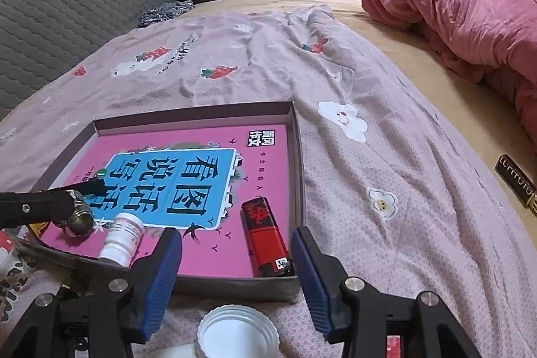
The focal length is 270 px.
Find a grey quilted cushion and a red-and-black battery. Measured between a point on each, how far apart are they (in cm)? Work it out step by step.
Grey quilted cushion: pixel (60, 10), depth ≈ 71.5 cm
Red-and-black battery: pixel (263, 233), depth ≈ 19.0 cm
Difference across the image ≈ 95.7 cm
Depth difference = 71.5 - 19.0 = 52.5 cm
Distance = √(difference across the image² + depth difference²) = √(95.7² + 52.5²) = 109.2 cm
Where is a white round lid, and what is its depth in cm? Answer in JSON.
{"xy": [237, 341], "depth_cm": 13.1}
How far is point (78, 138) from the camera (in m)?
0.34
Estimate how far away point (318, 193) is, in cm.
22.8
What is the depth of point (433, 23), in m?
0.49
